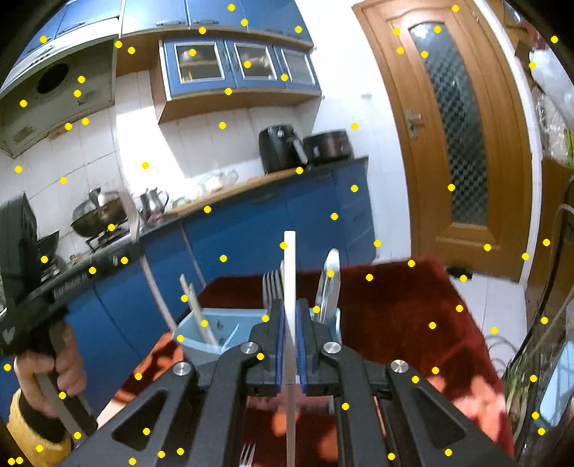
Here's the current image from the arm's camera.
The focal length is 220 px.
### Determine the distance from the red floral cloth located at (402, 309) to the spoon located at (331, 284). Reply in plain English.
The real-world distance between the red floral cloth located at (402, 309) and the spoon located at (331, 284) is approximately 18.4 cm.

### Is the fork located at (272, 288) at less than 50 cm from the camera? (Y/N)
Y.

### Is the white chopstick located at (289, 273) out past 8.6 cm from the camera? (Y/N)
Y.

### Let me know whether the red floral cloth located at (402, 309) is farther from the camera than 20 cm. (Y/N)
Y.

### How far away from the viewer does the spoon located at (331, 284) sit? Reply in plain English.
The range from the camera to the spoon located at (331, 284) is 21.1 cm.

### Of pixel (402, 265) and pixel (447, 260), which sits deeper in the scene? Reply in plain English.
As for pixel (402, 265) and pixel (447, 260), the farther away is pixel (447, 260).

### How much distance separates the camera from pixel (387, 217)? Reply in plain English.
From the look of it, pixel (387, 217) is 145.0 cm from the camera.

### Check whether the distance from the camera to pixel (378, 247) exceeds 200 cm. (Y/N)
N.

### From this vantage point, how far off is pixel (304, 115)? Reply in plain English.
From where the picture was taken, pixel (304, 115) is about 153.0 cm away.

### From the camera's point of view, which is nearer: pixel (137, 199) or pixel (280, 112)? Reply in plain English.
Pixel (137, 199) and pixel (280, 112) differ in depth, and the closer of them is pixel (137, 199).

